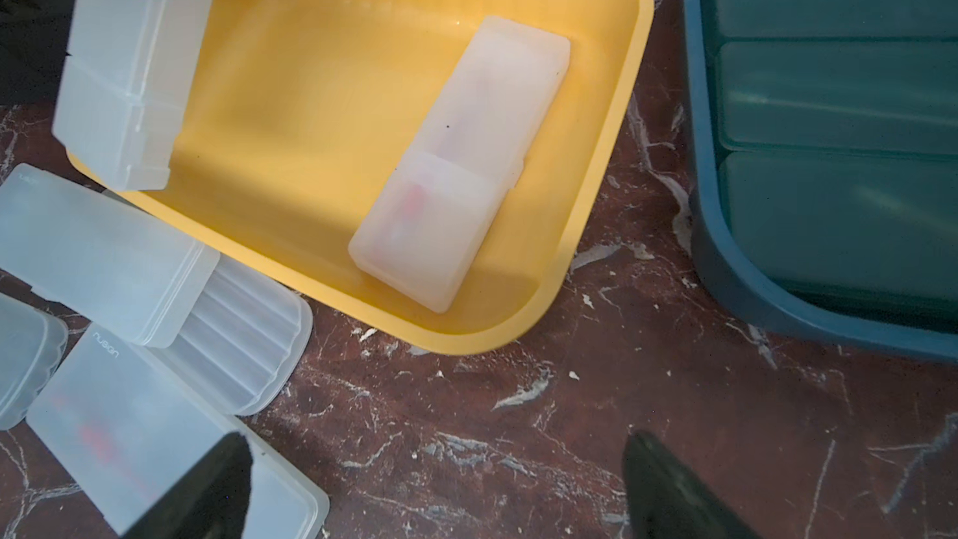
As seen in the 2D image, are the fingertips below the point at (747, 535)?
no

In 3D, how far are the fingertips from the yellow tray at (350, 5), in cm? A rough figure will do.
37 centimetres

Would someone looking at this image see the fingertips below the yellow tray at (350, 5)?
yes

